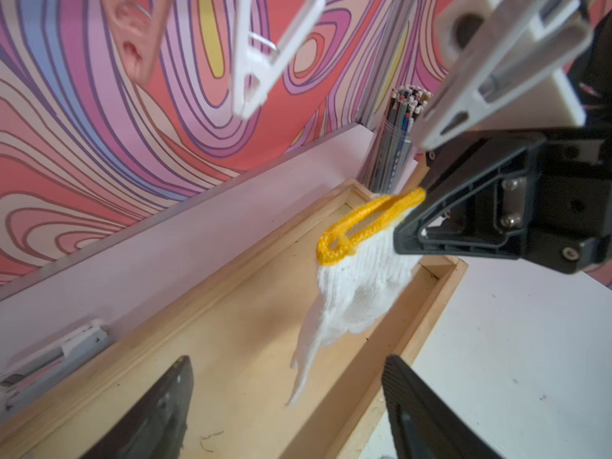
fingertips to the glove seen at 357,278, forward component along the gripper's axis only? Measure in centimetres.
Close to 6.5cm.
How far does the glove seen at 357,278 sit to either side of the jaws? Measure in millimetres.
Close to 42mm right.
